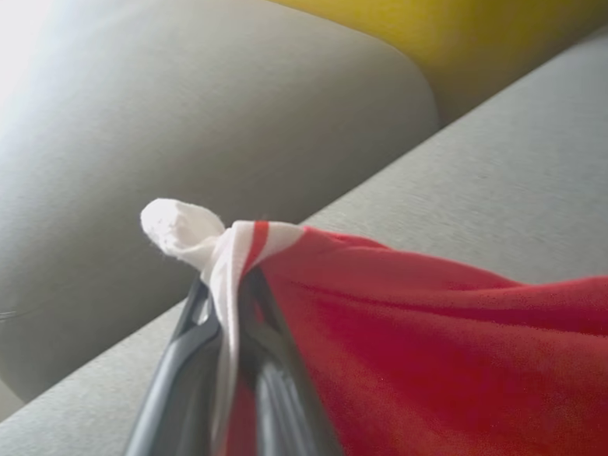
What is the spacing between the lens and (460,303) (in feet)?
0.645

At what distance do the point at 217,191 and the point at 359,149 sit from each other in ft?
0.515

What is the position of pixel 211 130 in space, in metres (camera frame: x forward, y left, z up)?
(0.362, 0.090, 0.096)

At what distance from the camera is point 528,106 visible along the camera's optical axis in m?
0.322

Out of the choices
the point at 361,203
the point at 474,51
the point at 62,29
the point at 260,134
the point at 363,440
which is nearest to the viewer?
the point at 363,440

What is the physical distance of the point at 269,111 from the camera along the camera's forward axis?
1.246 ft

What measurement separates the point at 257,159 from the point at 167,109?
12.1 cm

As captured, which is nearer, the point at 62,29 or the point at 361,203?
the point at 361,203

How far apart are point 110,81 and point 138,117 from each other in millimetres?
110

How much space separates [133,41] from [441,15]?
0.400m

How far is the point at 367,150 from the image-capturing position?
415 millimetres

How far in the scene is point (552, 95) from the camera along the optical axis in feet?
1.079

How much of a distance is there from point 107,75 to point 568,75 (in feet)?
1.597

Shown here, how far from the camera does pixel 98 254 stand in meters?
0.302

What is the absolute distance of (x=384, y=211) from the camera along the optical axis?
269 millimetres

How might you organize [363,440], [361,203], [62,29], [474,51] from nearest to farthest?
[363,440] → [361,203] → [474,51] → [62,29]

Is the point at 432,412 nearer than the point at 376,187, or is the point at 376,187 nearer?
the point at 432,412

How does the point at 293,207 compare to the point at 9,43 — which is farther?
the point at 9,43

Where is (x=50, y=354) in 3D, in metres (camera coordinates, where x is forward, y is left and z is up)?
(0.291, 0.213, -0.109)

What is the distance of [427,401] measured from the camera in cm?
19.0

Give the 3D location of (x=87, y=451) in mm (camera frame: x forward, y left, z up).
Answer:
(180, 110, -117)

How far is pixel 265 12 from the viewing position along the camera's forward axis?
0.526 meters

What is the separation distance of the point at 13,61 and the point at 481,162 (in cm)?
66.3
